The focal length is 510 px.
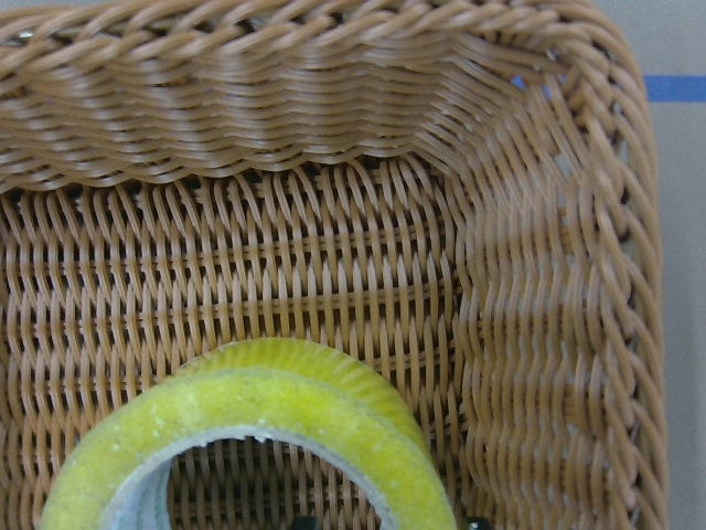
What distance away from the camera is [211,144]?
6.38 inches

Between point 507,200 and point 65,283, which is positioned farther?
point 65,283

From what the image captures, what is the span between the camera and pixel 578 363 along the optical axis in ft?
0.446

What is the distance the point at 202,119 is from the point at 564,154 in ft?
0.337

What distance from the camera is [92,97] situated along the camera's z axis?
13.9 cm

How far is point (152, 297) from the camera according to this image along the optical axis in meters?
0.182

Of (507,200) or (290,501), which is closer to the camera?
(507,200)

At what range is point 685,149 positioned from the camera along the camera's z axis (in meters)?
0.194

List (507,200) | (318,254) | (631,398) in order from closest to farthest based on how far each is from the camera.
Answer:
(631,398) → (507,200) → (318,254)

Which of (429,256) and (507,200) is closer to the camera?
(507,200)

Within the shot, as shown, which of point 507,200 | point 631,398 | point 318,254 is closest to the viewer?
point 631,398

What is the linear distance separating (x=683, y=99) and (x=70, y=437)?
0.846 feet

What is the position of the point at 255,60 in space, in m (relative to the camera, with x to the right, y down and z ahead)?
(-0.025, -0.053, 0.130)

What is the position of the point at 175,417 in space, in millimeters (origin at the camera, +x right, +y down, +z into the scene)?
(-45, 38, 129)

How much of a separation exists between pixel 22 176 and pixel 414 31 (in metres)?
0.136

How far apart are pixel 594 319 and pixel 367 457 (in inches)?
2.65

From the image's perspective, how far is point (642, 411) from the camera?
12.8 cm

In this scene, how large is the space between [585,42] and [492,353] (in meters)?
0.095

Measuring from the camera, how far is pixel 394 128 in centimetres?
16.5

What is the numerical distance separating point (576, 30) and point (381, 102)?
54 millimetres

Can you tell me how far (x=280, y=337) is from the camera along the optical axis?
0.181 meters

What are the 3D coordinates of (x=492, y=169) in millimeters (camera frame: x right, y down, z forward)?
(44, -31, 160)

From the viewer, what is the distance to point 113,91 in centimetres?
13.7
